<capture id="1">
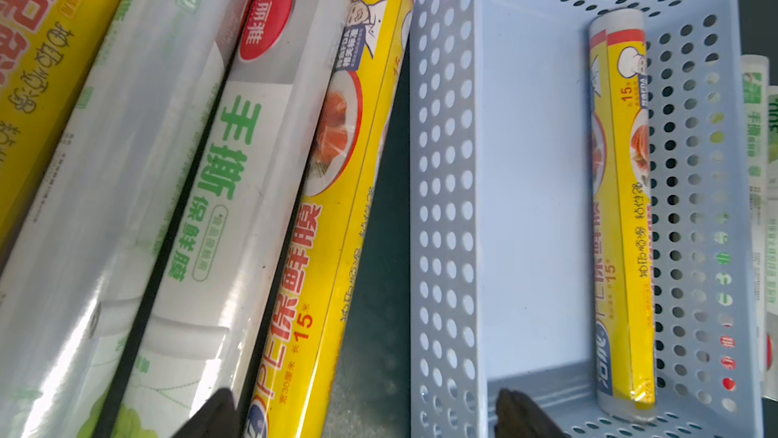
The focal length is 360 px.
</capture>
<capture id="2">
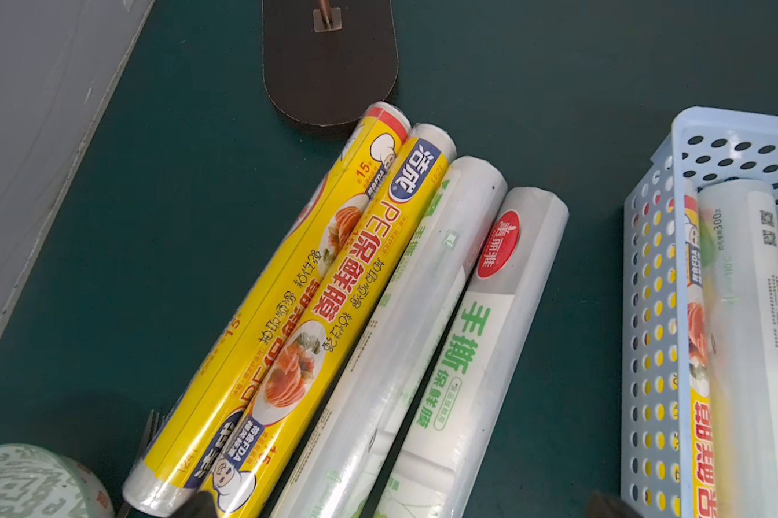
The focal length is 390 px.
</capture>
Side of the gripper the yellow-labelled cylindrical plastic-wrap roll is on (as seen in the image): left
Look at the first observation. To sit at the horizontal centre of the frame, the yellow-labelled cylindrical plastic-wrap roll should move left.
